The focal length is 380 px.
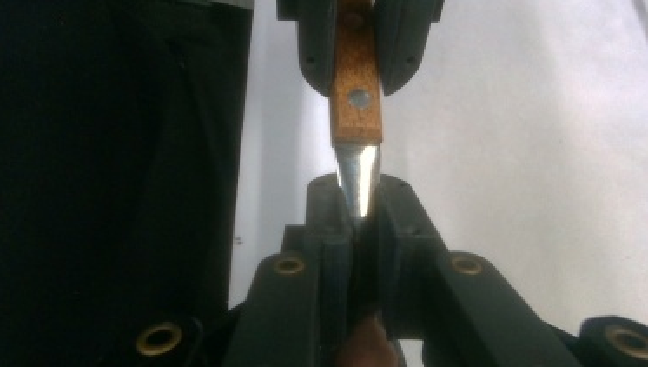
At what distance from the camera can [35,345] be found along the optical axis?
123mm

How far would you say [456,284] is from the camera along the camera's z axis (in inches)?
2.49

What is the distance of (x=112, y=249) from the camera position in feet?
0.460

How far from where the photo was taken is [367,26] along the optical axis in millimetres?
87

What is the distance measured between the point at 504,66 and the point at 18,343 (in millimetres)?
224

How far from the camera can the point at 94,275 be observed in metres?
0.134

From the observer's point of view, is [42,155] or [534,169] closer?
[42,155]

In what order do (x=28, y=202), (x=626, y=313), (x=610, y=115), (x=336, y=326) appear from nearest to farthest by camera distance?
(x=336, y=326) < (x=28, y=202) < (x=626, y=313) < (x=610, y=115)

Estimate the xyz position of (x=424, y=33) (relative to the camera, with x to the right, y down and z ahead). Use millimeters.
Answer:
(26, -38, 95)

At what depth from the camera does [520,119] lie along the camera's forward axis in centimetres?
17.4

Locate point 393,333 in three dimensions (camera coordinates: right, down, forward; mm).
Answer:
(14, 31, 79)

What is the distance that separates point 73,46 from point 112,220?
0.073 m

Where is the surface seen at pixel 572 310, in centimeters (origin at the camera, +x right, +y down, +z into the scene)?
(9.8, 5.0, 14.8)

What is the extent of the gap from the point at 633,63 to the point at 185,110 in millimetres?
233

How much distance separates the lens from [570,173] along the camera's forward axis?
16.9 cm

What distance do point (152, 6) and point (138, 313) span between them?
25.9 cm

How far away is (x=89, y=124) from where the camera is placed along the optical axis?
14.8 cm

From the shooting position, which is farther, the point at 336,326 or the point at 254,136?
the point at 254,136

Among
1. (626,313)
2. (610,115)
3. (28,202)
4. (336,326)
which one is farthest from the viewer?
(610,115)

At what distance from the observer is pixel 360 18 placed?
0.088 meters

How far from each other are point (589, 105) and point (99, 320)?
232 mm

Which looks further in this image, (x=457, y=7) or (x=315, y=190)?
(x=457, y=7)

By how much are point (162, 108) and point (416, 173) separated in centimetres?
12.1
